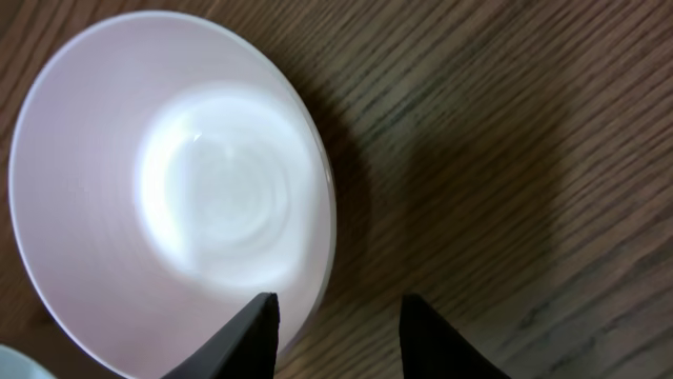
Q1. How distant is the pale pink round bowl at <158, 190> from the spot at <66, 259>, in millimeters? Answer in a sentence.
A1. A straight line from the spot at <66, 259> to the pale pink round bowl at <158, 190> would be 42 mm long.

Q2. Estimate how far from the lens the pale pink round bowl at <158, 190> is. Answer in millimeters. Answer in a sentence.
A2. Relative to the camera, the pale pink round bowl at <158, 190> sits at a depth of 152 mm.

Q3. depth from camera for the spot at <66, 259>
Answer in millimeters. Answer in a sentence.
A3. The spot at <66, 259> appears at a camera distance of 126 mm.

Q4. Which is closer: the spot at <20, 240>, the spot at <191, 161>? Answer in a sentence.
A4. Between the spot at <20, 240> and the spot at <191, 161>, the lens is nearest to the spot at <20, 240>.

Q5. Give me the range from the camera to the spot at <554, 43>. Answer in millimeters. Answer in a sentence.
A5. In this image, the depth of the spot at <554, 43> is roughly 116 mm.

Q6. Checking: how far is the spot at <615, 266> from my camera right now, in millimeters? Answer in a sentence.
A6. From the look of it, the spot at <615, 266> is 118 mm from the camera.

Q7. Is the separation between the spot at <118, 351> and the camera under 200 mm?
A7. yes

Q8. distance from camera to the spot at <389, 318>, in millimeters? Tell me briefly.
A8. The spot at <389, 318> is at a depth of 140 mm.

